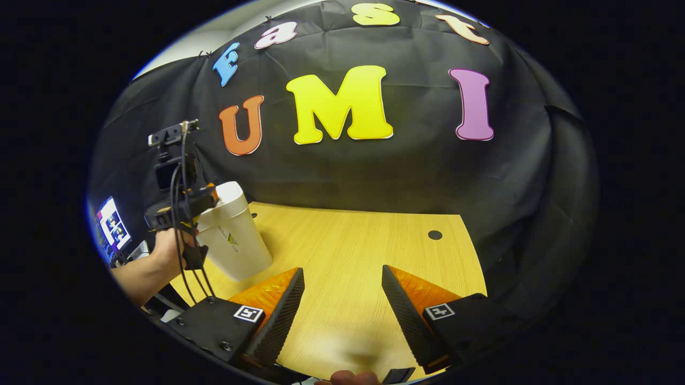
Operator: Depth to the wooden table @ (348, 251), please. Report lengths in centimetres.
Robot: 53.7 centimetres from the camera.
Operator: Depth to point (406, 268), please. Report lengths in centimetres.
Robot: 44.0 centimetres from the camera.
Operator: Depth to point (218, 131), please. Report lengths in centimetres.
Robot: 64.8 centimetres from the camera.
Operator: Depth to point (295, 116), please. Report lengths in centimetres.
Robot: 55.5 centimetres from the camera.
